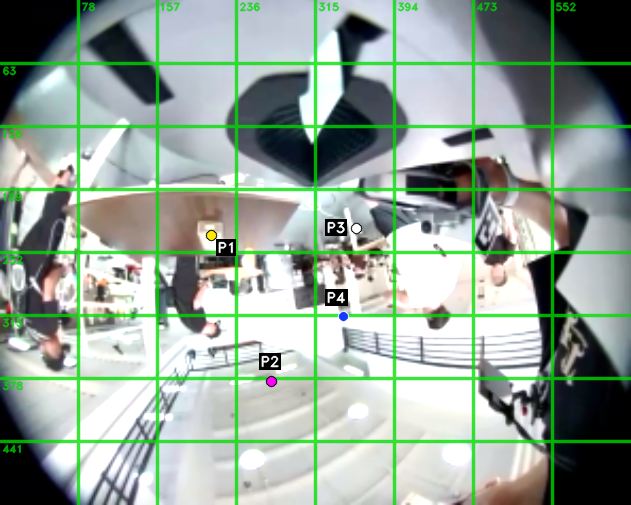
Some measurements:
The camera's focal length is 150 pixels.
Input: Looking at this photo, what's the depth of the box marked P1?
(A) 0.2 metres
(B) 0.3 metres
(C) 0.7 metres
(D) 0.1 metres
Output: (C) 0.7 metres
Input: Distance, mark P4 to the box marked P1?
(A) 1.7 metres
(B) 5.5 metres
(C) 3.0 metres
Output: (B) 5.5 metres
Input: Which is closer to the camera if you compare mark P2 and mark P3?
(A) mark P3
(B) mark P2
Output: (A) mark P3
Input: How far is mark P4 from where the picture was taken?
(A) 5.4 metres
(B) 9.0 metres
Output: (A) 5.4 metres
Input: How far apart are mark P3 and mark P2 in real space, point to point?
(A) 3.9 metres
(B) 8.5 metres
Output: (B) 8.5 metres
